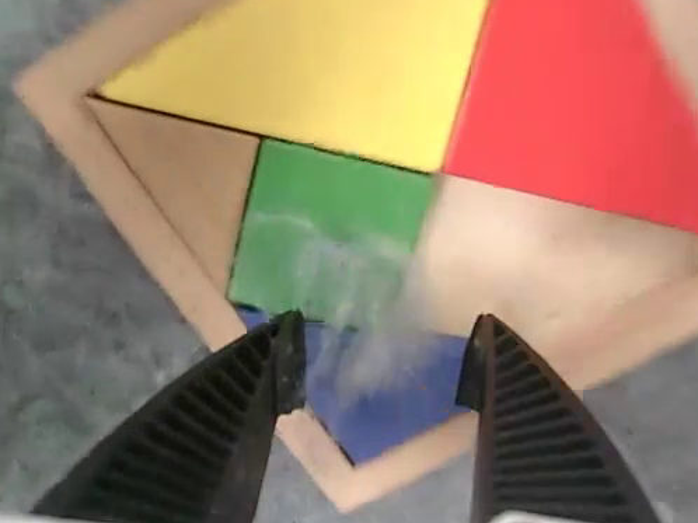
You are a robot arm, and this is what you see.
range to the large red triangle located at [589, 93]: 12.5 centimeters
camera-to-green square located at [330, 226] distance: 12.9 centimeters
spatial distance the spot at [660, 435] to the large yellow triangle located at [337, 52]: 12.0 centimeters
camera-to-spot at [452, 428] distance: 14.9 centimeters
